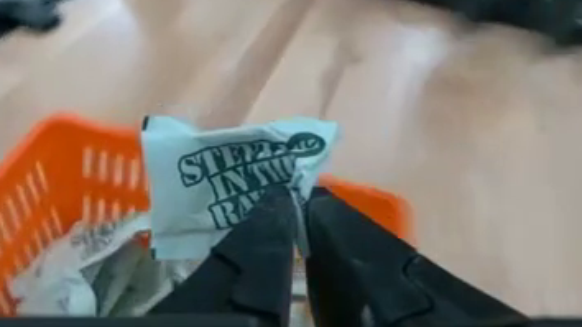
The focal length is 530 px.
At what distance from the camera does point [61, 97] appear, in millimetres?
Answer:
315mm
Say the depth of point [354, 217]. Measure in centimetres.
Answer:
9.0cm
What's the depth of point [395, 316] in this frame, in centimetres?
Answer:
6.2cm
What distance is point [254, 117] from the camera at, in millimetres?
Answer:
335mm
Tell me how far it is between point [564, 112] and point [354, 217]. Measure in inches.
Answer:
14.8in
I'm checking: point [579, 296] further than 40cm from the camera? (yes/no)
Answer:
No
